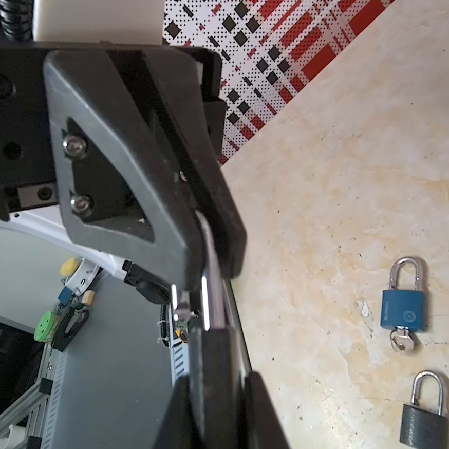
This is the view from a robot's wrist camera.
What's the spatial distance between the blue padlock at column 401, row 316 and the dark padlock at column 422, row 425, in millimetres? approx 84 mm
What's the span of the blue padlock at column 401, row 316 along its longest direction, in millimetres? About 91 mm.
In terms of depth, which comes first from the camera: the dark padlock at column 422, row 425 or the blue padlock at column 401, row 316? The dark padlock is in front.
